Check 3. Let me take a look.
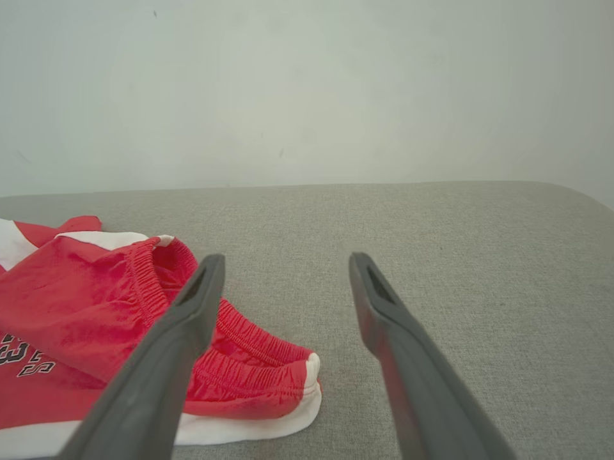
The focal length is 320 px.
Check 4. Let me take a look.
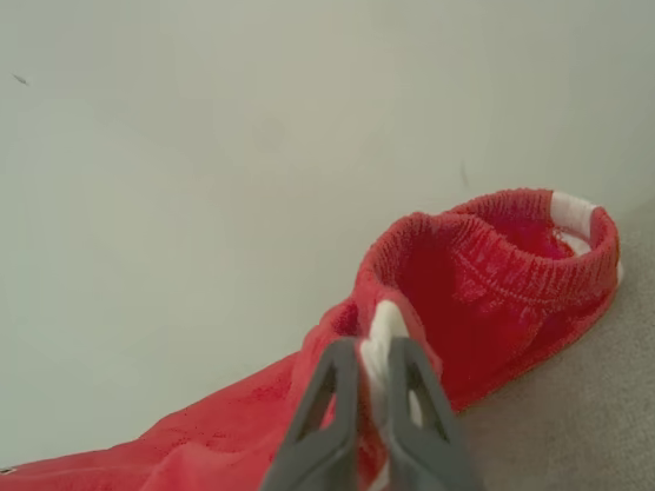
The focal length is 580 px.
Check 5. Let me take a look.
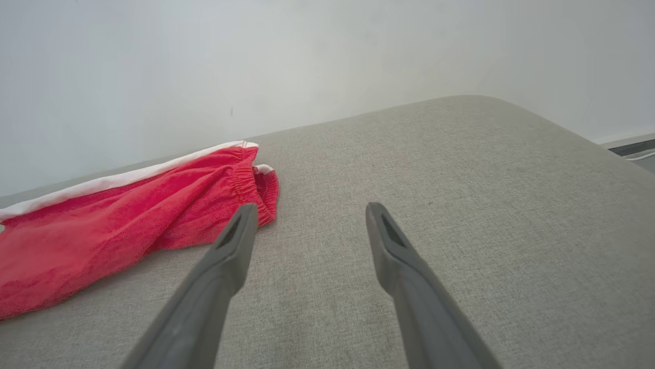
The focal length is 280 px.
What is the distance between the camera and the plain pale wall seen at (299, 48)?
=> 49.5 centimetres
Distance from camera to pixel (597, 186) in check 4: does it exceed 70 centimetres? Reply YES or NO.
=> NO
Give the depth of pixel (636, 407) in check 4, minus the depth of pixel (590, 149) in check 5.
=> -12.5 centimetres
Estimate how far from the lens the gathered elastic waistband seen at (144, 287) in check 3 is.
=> 21.7 centimetres
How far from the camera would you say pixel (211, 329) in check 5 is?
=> 6.7 centimetres
